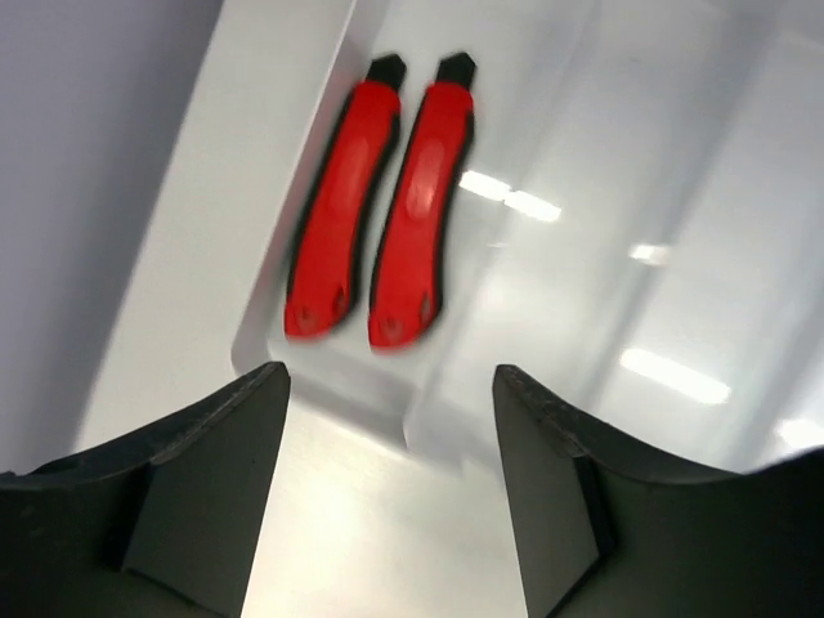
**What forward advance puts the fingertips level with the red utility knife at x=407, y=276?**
9.9 cm

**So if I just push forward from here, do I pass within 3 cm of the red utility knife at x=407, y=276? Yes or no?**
no

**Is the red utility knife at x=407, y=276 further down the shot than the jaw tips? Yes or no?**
no

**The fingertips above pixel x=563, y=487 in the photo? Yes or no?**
yes

